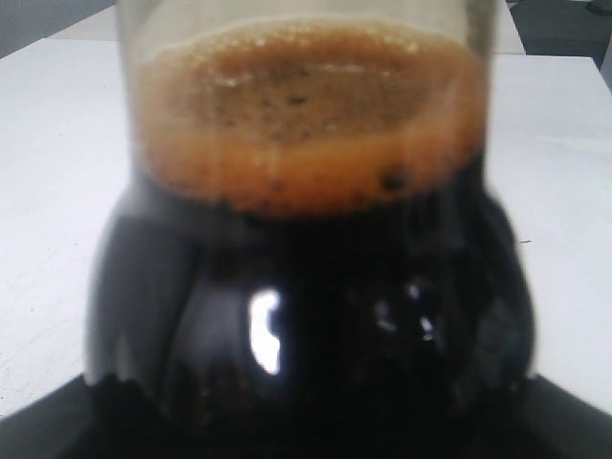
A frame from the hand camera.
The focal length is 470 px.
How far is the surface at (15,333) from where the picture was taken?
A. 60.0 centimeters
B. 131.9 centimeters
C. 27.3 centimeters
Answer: C.
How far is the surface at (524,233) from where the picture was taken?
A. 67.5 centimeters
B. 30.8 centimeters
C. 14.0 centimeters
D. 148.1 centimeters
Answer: B.
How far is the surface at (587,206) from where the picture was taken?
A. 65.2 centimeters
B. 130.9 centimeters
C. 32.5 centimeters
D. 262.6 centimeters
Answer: C.
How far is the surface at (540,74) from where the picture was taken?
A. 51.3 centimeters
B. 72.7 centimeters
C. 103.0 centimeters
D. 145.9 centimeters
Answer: A.
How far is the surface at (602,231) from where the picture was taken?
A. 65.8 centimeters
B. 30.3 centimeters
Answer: B.
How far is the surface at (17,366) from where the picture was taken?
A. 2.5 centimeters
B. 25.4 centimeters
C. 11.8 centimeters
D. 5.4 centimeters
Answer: B.
